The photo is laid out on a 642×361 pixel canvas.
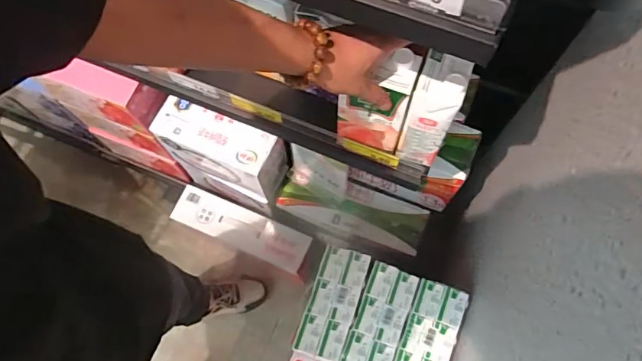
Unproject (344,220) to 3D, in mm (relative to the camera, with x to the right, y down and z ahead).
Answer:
(54, 93, 1042)

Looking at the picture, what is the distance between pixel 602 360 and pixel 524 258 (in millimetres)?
265

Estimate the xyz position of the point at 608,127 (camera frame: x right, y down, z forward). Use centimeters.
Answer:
(31.8, -5.9, 49.8)

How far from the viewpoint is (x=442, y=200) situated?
0.974 meters

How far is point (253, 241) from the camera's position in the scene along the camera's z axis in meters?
1.127

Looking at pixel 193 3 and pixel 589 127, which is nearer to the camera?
pixel 193 3

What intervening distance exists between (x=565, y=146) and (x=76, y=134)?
124.5 centimetres

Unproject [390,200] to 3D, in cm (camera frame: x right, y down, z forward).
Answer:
(16.5, 4.6, 106.4)

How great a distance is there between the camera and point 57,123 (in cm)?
127.5

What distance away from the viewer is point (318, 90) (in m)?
0.749

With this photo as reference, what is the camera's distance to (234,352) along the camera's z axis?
4.125 ft

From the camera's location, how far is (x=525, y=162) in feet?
2.569

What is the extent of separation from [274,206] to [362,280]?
38.3cm

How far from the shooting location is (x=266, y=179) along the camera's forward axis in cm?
103.6

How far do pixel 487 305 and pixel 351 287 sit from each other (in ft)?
0.735

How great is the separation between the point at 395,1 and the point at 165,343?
115.8cm

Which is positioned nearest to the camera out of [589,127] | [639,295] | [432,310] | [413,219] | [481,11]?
[639,295]

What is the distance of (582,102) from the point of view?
61.6cm

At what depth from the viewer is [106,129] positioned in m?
1.145

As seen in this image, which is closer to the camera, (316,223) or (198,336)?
(316,223)

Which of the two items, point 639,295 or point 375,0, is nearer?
point 639,295

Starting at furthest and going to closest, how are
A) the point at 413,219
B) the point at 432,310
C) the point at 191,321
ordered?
the point at 191,321 > the point at 413,219 > the point at 432,310

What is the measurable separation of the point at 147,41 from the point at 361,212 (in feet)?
2.391
